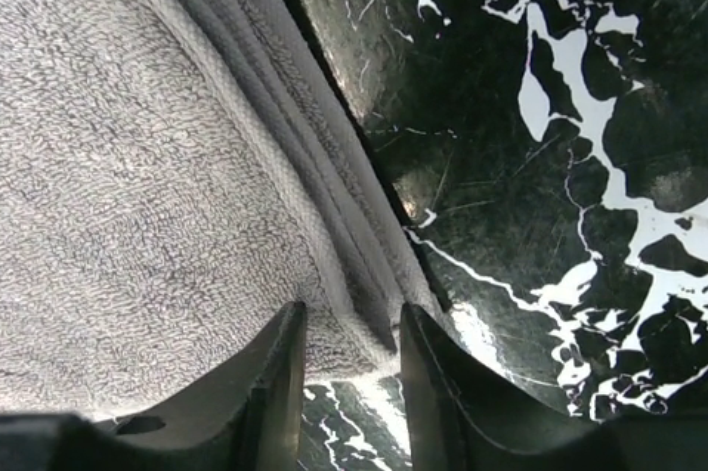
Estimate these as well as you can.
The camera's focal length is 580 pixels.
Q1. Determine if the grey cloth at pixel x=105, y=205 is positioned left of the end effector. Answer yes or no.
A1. Yes

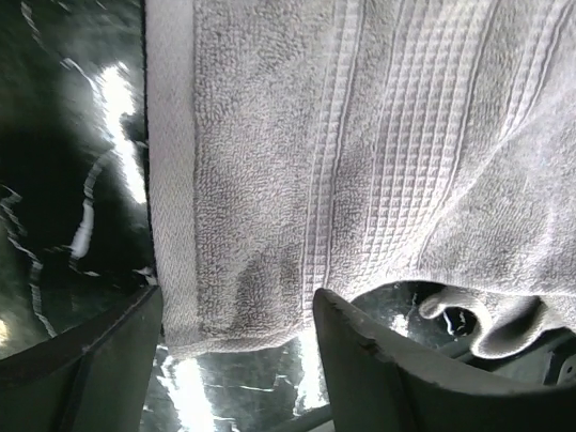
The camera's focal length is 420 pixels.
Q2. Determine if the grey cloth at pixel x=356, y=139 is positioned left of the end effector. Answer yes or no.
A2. No

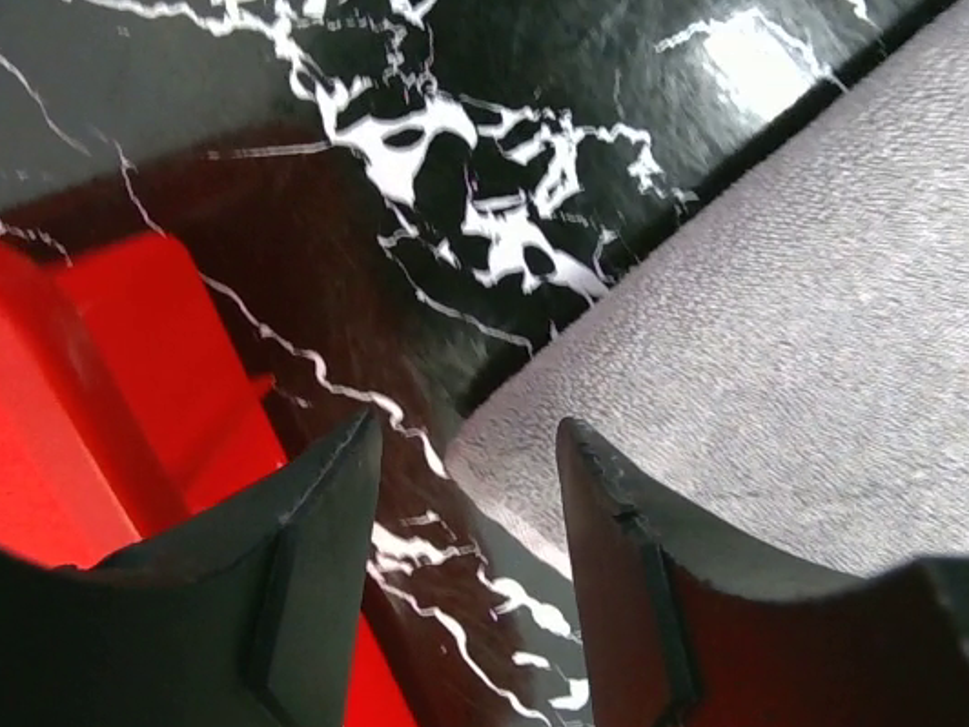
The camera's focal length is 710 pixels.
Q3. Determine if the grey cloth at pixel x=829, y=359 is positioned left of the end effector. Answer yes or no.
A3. No

